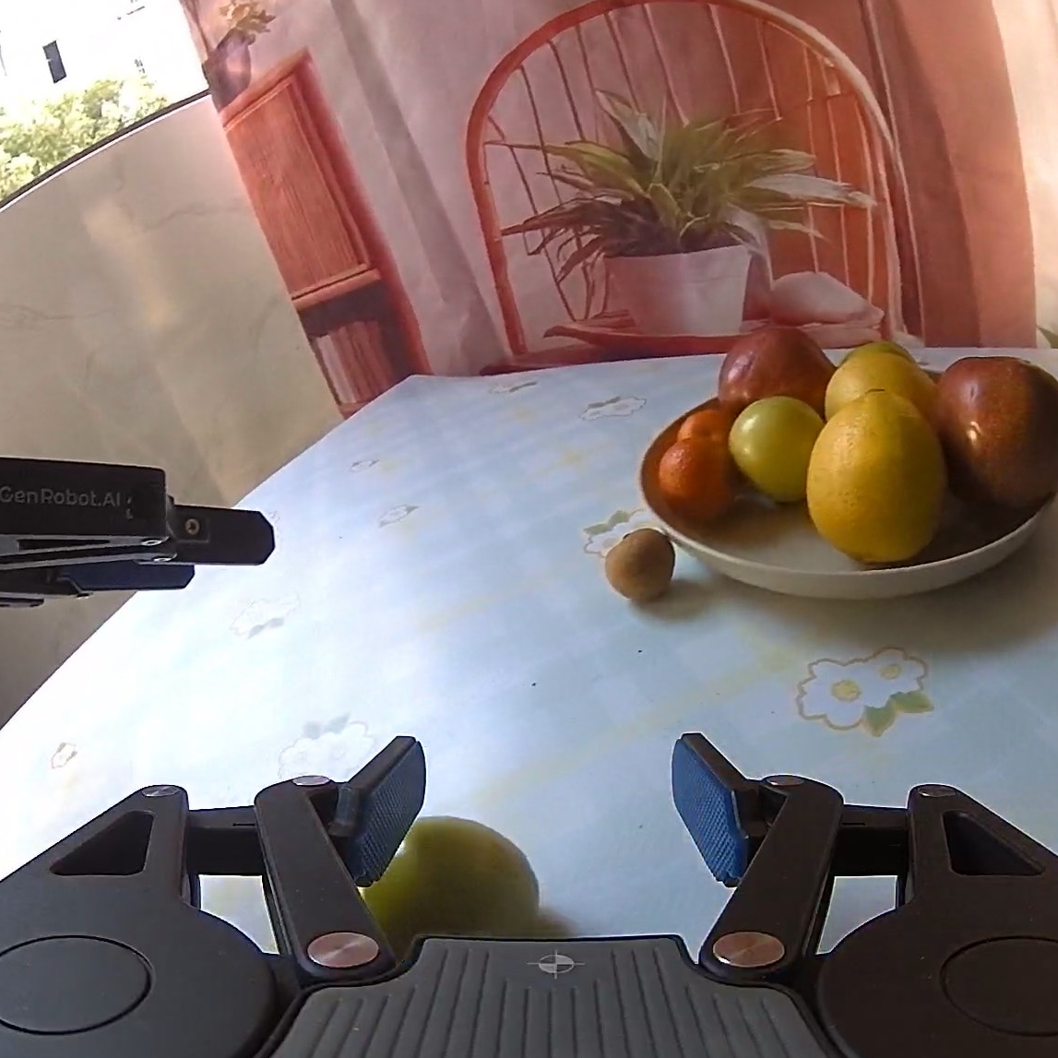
How far away from the viewer does the white plate sit? A rough figure will do.

28 centimeters.

will need to grip the small brown fruit at (x=637, y=568), how wide is it
A rough figure will do.

3 centimeters.

distance from the white plate at (x=766, y=539) to the green fruit at (x=771, y=439)? A rough figure will do.

4 centimeters.

